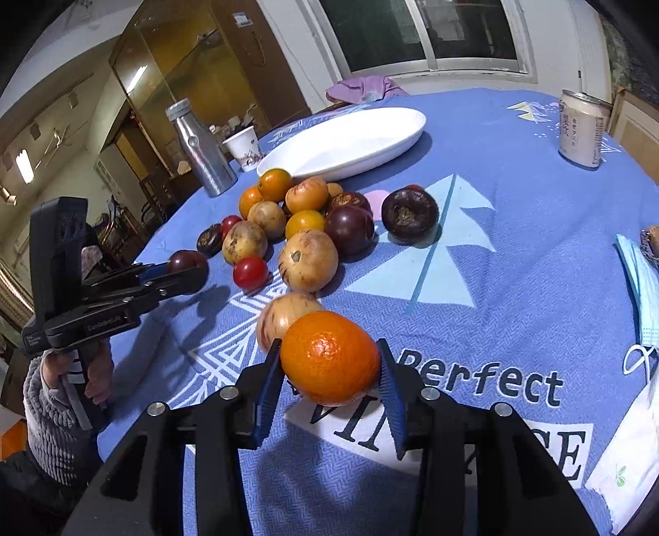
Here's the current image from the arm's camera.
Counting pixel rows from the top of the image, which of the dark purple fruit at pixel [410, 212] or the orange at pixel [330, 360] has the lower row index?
the dark purple fruit
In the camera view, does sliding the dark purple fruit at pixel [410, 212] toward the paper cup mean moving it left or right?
left
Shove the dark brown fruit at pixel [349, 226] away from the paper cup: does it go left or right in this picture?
right
